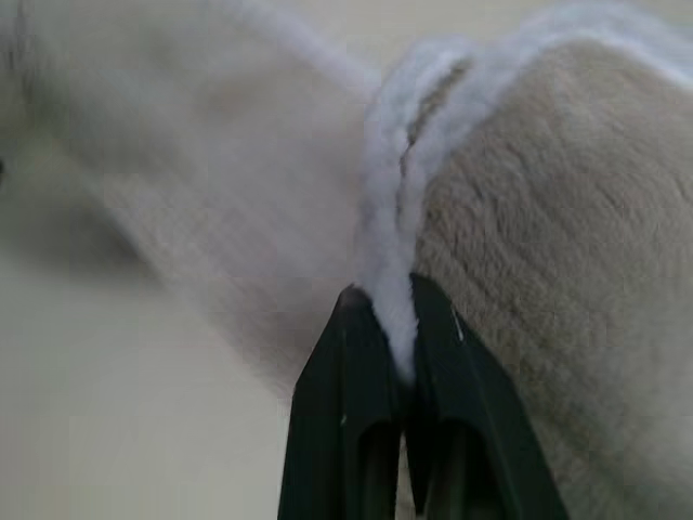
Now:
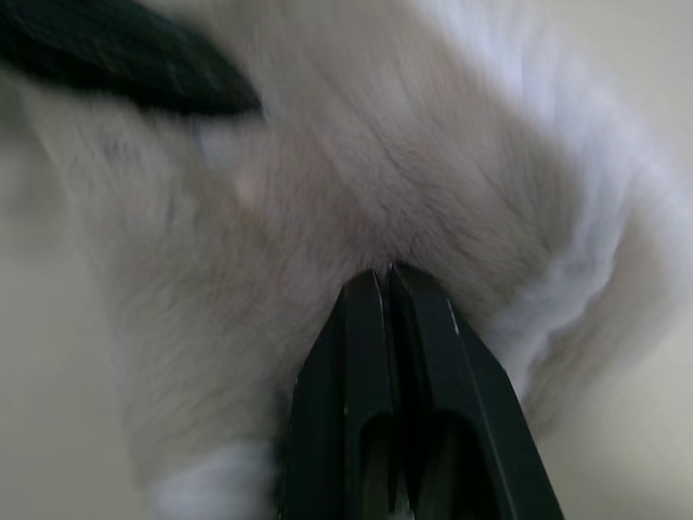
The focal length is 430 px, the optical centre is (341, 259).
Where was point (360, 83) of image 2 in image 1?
out of view
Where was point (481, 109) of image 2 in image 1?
out of view
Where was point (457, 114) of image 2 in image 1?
out of view
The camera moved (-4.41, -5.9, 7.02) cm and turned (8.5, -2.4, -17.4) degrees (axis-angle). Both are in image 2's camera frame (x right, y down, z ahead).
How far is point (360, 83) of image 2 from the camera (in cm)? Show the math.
Same point in image 1: out of view, so can't triangulate
Depth by eye ≈ 10.6 cm
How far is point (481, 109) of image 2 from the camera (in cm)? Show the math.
Same point in image 1: out of view, so can't triangulate
Depth by eye ≈ 9.6 cm
